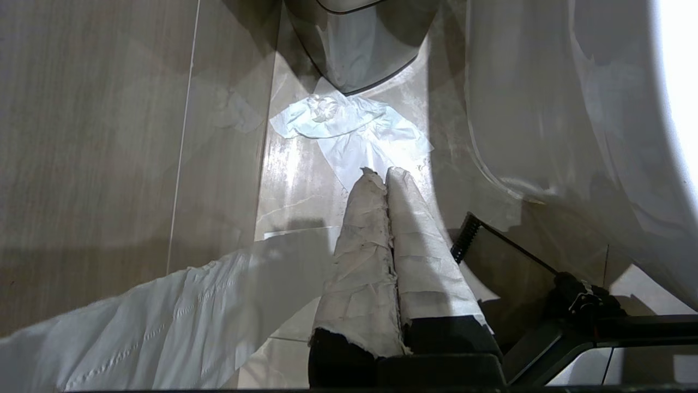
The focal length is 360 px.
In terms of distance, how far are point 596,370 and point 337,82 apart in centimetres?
50.1

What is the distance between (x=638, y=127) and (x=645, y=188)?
0.04m

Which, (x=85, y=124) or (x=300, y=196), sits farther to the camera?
(x=300, y=196)

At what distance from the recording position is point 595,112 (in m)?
0.26

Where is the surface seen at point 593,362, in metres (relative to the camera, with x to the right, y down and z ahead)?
(0.252, 0.165, 0.362)

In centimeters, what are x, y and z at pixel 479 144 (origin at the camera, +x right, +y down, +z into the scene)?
(22.8, -9.9, 61.8)

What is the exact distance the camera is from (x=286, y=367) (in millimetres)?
623

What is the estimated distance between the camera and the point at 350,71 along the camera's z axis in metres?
0.52

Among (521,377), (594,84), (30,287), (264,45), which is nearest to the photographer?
(30,287)

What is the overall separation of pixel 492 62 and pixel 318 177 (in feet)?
1.08

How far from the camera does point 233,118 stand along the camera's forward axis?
461 millimetres

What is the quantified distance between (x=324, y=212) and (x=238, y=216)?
14.9 centimetres

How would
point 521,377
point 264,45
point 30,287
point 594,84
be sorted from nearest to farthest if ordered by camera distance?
point 30,287 < point 594,84 < point 521,377 < point 264,45

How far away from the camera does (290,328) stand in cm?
62.8

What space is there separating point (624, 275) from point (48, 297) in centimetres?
79.7

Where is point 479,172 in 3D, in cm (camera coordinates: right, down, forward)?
(23.0, -5.1, 62.5)

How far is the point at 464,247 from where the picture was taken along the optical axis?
0.62m

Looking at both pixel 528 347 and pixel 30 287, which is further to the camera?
pixel 528 347

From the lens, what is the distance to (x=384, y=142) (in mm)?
617

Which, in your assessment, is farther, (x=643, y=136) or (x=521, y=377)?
(x=521, y=377)

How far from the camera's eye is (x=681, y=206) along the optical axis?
0.647ft

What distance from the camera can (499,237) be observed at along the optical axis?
62.4cm

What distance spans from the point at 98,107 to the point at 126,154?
0.04m
